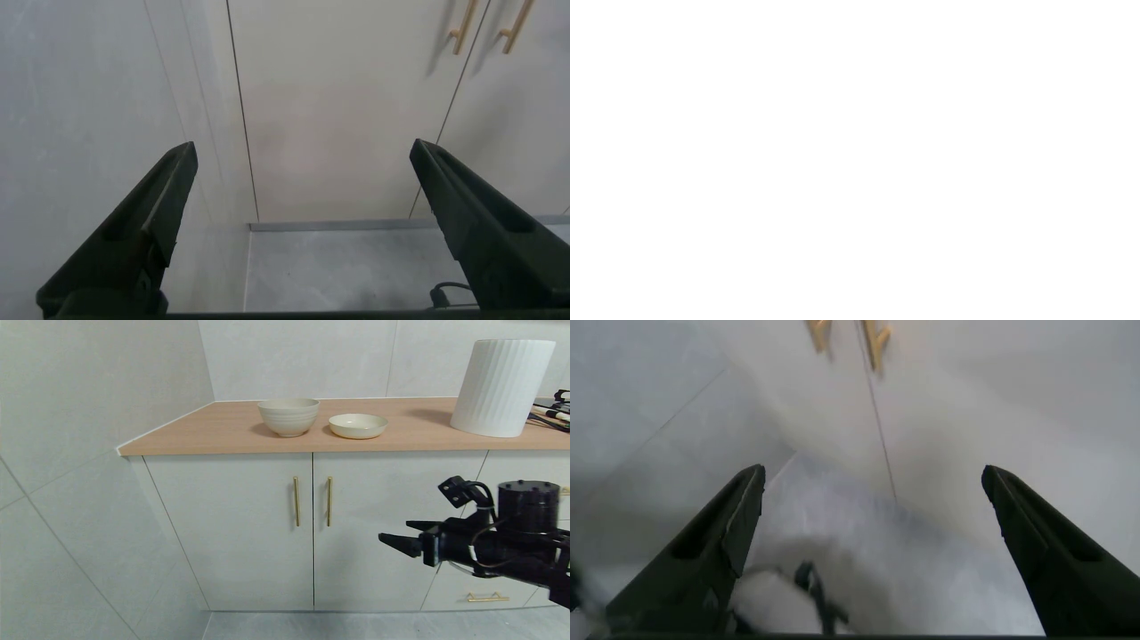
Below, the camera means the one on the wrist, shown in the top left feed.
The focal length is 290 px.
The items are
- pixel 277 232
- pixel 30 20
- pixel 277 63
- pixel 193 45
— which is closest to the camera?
pixel 30 20

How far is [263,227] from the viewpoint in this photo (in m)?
0.845

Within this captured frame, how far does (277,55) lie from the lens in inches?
18.46

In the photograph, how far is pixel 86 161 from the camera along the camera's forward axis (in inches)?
6.76

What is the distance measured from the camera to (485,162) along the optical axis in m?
0.637

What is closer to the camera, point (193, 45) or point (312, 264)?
point (193, 45)

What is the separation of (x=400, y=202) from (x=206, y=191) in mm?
510

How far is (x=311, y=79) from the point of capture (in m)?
0.499

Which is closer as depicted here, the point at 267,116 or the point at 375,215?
the point at 267,116

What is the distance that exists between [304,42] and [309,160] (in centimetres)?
24.9

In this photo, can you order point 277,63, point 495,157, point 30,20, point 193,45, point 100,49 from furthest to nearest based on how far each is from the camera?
point 495,157, point 277,63, point 193,45, point 100,49, point 30,20

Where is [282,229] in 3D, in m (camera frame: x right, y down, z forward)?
(-0.005, 0.197, 0.852)

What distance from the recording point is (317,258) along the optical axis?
0.794m

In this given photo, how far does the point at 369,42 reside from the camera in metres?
0.461

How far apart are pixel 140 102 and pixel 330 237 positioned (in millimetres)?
703

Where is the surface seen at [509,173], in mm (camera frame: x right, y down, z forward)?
(522, 26, 662)

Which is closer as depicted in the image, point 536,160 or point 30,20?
point 30,20

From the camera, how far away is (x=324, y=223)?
834 mm

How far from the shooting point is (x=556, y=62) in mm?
492

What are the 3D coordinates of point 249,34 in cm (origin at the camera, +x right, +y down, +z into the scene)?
(-5.2, -19.8, 44.4)

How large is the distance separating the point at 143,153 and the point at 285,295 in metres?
0.610

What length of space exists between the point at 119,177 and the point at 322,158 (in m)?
0.464

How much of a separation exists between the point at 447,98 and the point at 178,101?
0.477 m
